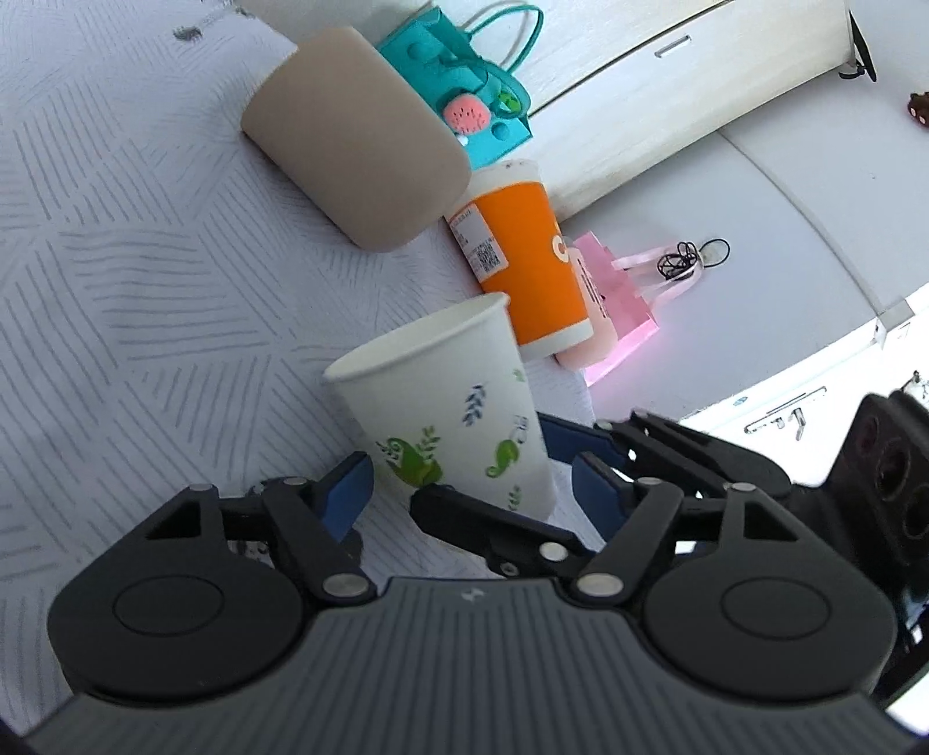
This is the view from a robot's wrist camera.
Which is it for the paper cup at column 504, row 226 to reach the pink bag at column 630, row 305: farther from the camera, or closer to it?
farther
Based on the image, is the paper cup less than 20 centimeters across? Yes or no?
yes
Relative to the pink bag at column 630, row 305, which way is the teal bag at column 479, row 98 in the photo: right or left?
left
